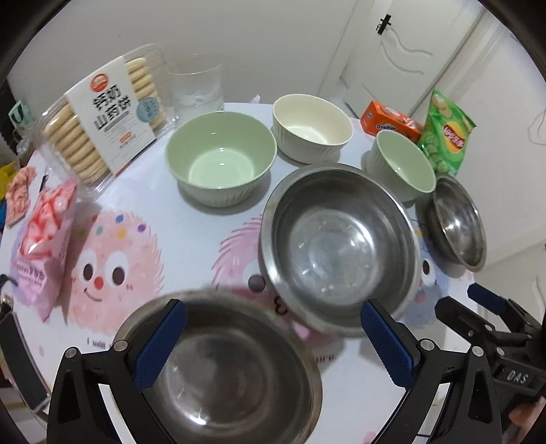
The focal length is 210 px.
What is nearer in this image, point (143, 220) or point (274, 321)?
point (274, 321)

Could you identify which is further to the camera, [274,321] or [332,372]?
[332,372]

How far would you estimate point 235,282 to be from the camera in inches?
8.46

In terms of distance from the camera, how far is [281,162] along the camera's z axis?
28.0 cm

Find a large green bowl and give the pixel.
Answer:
[219, 167]

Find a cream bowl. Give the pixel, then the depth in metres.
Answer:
(312,128), 0.311 metres

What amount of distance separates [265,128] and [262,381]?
27.4 centimetres

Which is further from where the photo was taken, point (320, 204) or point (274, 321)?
point (320, 204)

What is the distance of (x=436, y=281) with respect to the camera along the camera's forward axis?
260 mm

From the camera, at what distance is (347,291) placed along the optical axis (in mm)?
231

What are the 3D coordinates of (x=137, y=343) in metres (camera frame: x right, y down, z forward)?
(-0.055, 0.041, 0.063)

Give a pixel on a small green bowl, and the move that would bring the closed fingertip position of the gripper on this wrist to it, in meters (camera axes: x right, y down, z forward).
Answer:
(403, 166), offset (0.230, -0.165, 0.177)

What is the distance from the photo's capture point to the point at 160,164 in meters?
0.248

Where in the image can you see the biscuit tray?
(112, 116)

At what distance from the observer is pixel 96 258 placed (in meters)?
0.190

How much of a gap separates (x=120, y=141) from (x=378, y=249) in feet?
1.234

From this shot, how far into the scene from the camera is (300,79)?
0.752m

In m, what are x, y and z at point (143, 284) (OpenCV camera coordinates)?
(-0.143, 0.049, 0.195)

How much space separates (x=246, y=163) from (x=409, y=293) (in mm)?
253

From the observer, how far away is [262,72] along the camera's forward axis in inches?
27.86

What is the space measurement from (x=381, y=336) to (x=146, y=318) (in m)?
0.164

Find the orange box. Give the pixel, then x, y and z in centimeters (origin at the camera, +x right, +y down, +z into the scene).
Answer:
[390, 124], at (22.0, -21.8, 30.8)
